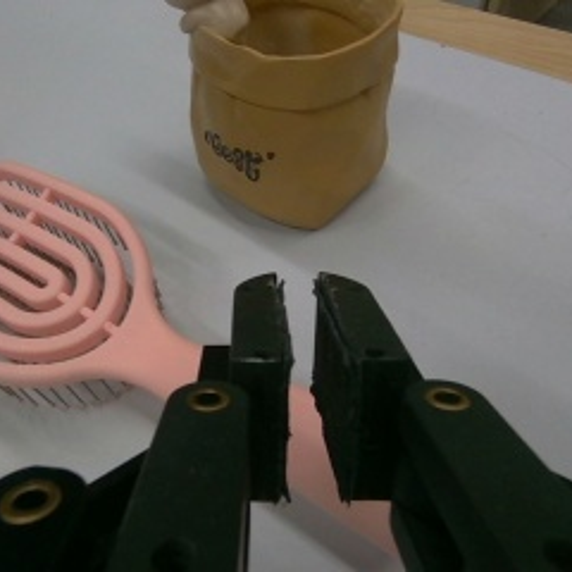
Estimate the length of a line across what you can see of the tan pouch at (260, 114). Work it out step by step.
Physical size ~ 7.6 cm
Endpoints: (191, 114), (384, 114)
Apparent size = 384 - 191 = 193 px
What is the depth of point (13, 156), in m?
0.274
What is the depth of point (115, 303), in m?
0.166
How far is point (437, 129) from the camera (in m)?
0.257
